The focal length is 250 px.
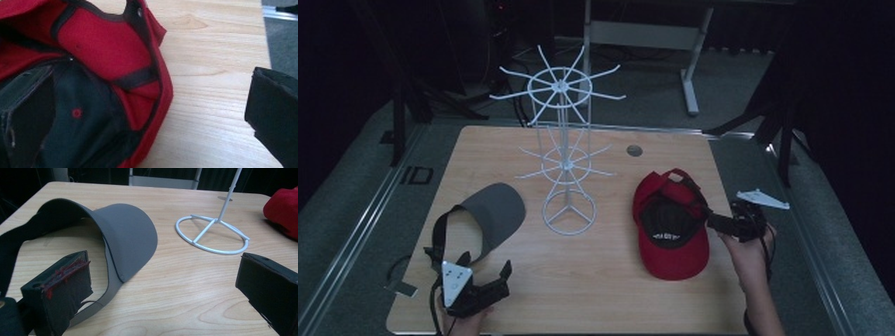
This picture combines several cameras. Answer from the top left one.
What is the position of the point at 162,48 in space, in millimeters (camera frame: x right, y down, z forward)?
(13, -38, 262)

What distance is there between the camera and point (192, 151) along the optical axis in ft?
0.66

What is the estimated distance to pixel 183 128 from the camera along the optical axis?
0.21 metres

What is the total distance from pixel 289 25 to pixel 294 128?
4.091 ft

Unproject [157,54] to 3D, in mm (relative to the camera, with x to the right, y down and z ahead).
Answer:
(6, -22, 179)

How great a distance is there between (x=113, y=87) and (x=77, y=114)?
0.04 m

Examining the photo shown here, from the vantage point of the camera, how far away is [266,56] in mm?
257

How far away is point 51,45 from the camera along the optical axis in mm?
250

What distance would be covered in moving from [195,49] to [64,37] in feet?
0.43

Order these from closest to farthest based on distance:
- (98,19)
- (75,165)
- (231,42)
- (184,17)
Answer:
(75,165)
(98,19)
(231,42)
(184,17)

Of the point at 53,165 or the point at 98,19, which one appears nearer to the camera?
the point at 53,165

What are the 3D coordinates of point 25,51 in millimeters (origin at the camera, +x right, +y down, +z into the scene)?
(-129, -34, 246)

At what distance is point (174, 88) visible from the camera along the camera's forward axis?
23.4 cm

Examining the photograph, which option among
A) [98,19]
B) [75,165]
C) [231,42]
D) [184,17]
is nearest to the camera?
[75,165]

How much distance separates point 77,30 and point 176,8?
13.8cm

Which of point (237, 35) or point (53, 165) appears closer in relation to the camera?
point (53, 165)

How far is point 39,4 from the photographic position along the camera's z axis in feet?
0.62

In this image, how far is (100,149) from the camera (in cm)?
19.3

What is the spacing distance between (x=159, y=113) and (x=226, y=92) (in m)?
0.09

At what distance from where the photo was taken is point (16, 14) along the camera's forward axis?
18.2cm

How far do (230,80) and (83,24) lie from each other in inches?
5.72

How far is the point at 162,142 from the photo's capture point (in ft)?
0.67

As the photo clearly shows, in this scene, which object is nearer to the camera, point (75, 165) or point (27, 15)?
point (75, 165)
